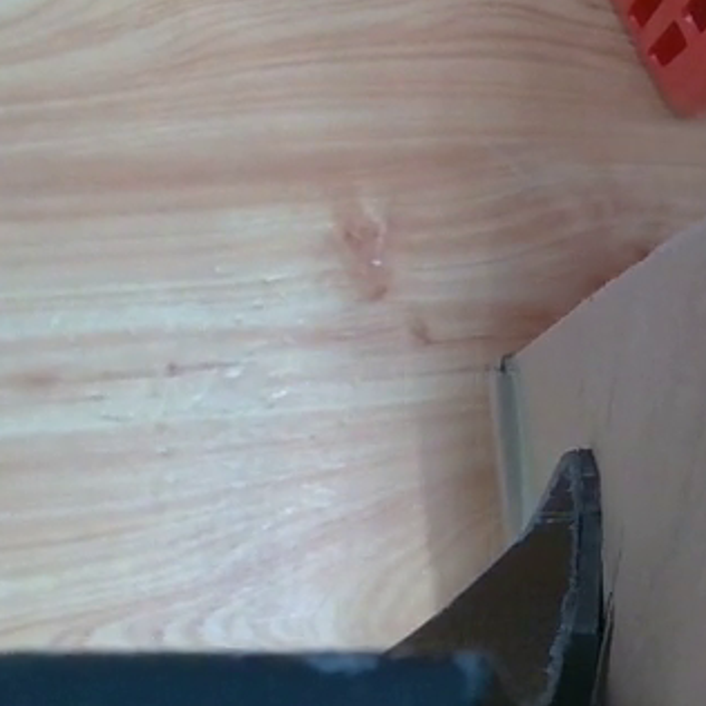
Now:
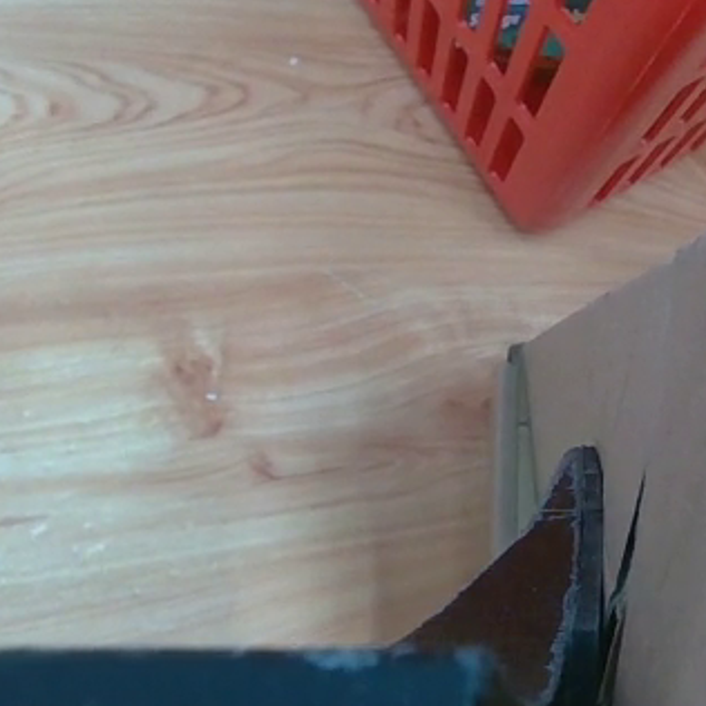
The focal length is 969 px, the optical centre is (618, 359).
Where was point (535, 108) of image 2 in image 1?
[703, 23]
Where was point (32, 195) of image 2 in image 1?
[217, 56]
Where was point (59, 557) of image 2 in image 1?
[250, 399]
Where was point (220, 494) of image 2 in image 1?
[383, 353]
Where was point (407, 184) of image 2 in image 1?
[567, 54]
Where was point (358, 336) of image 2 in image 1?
[511, 210]
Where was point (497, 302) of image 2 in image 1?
[644, 182]
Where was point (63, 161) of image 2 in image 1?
[244, 21]
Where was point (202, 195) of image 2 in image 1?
[371, 60]
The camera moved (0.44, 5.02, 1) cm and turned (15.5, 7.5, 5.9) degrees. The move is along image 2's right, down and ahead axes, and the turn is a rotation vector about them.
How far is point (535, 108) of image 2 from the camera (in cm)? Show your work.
Match in image 1: (703, 23)
Lens distortion: small
With the camera's turn undone = (703, 23) rotated by (-15.5, -7.5, -5.9) degrees = (554, 298)
Disparity in y = 298 − 108 = 190 px
Pixels from centre = 298 − 359 = -61 px
Depth = (focal length × move down − pixels from centre × move ahead) / disparity = (969 × 5.02 − (-61) × 1) / 190 = (4864.38 − (-61)) / 190 = 4925.38 / 190 = 25.9 cm
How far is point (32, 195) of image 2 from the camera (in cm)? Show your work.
Match in image 1: (217, 56)
Lens distortion: too large to triangulate
Depth by eye ≈ 28.4 cm
